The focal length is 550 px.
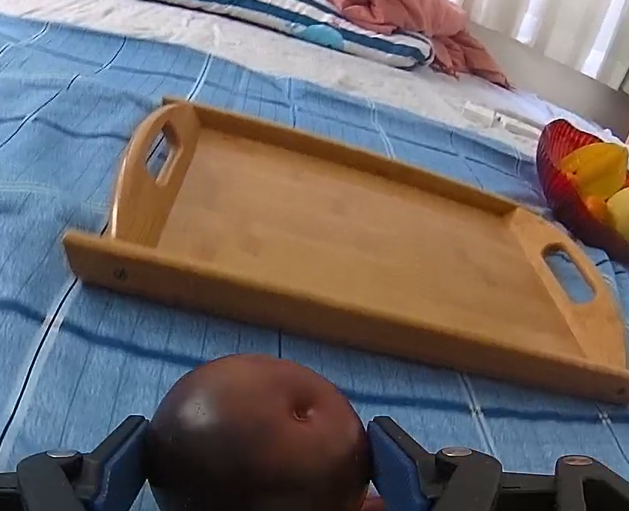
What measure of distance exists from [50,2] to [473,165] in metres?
0.808

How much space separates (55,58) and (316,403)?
1.799 feet

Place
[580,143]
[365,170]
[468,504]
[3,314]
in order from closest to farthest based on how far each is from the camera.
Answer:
[468,504] → [3,314] → [365,170] → [580,143]

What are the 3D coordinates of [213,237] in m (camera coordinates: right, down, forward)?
(-0.061, -0.011, 0.333)

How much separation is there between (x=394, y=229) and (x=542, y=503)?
33.8 centimetres

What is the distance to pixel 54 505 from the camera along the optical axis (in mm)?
74

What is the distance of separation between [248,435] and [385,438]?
3.4 cm

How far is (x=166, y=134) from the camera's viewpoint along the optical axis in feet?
1.322

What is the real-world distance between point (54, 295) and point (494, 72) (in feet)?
5.224

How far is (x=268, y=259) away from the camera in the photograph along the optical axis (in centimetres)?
33.2

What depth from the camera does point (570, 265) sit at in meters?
0.488

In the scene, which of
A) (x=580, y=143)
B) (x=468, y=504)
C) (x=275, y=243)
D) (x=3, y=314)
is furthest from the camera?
(x=580, y=143)

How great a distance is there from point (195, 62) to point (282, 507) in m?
0.616

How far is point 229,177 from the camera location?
0.407 m

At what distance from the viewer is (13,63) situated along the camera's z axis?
0.485 metres

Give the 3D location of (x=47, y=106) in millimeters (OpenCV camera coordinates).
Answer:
(-223, -131, 419)

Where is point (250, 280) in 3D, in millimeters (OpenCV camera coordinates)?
(-31, 12, 270)

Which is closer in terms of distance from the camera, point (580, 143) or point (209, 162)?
point (209, 162)

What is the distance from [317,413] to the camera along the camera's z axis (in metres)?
0.134

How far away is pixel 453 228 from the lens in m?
0.465

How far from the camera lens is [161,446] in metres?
0.128

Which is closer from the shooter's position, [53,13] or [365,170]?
[365,170]

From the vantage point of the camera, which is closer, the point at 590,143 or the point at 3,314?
the point at 3,314
